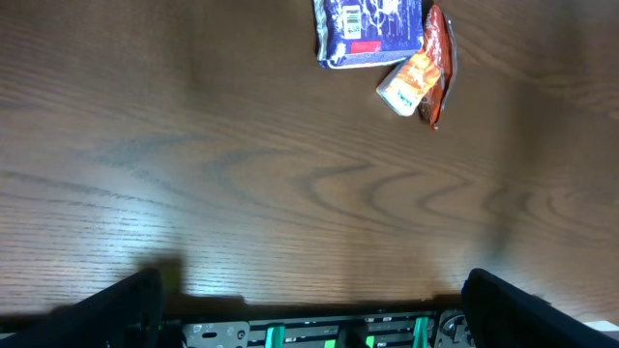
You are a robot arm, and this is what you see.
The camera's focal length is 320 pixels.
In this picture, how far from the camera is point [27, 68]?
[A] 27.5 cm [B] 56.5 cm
[A] 27.5 cm
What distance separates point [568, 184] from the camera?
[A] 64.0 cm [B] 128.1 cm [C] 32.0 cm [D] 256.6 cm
[A] 64.0 cm
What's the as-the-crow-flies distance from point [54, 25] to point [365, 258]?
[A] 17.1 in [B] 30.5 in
[A] 17.1 in
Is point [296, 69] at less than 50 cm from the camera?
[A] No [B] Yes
[B] Yes
